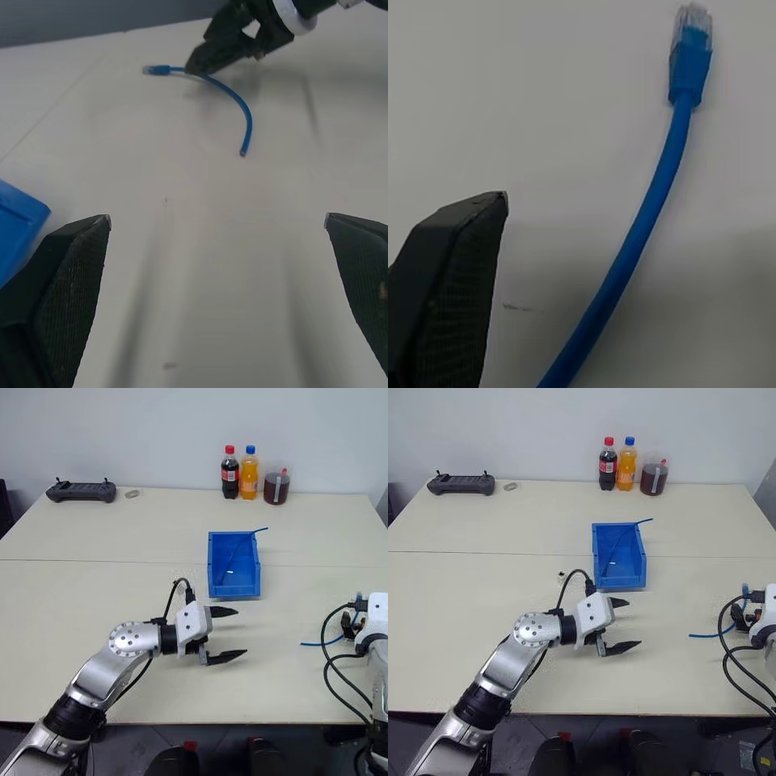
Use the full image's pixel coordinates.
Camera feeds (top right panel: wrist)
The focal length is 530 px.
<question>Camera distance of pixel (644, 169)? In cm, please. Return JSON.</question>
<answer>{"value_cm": 13.5}</answer>
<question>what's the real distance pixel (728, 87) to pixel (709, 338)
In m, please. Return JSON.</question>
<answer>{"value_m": 0.076}</answer>
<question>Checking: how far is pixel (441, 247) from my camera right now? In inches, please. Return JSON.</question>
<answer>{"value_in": 2.9}</answer>
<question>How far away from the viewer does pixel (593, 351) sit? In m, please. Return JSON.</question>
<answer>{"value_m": 0.111}</answer>
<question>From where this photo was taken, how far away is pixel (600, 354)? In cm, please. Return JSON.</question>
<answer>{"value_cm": 11.1}</answer>
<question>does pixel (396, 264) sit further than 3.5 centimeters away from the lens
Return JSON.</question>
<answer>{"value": true}</answer>
